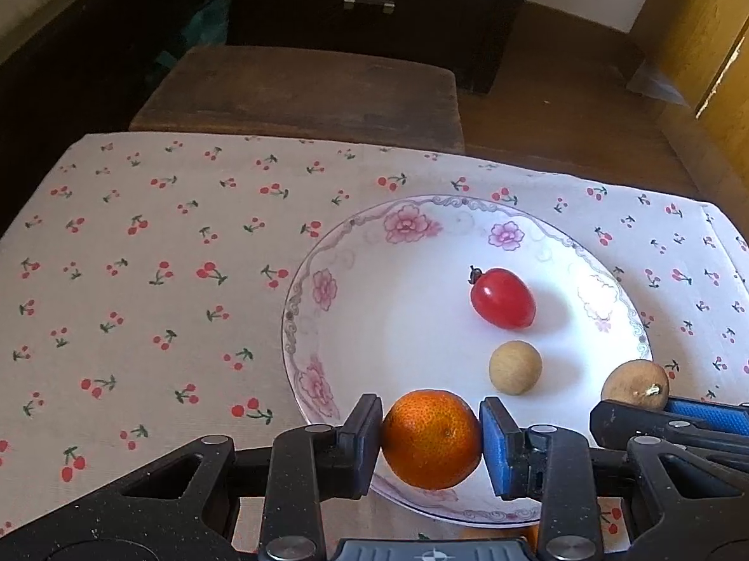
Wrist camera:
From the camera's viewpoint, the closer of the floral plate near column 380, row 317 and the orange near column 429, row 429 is the orange.
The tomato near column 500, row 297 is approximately 33mm in width.
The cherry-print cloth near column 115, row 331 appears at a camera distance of 205mm.
